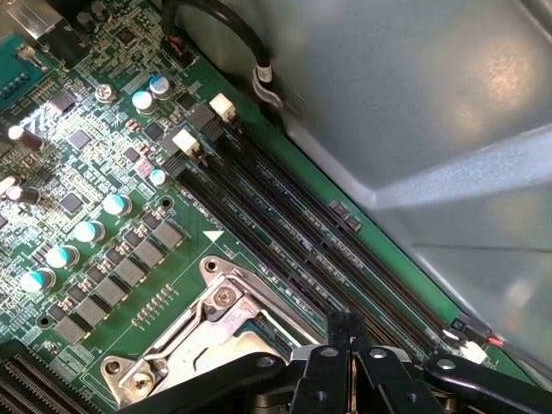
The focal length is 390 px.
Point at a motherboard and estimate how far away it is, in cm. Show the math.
Location: (162, 223)
Opposite edges: (78, 392), (309, 162)
Size in pixels = √((309 - 78)² + (392 - 162)²) = 326 px
Physical size ≈ 13.4 cm
Distance = focal length · physical size / size in pixels = 390 · 13.4 / 326 = 16.0 cm
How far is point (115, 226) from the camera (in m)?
0.16
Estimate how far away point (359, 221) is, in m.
0.18
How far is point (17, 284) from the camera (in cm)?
15.4
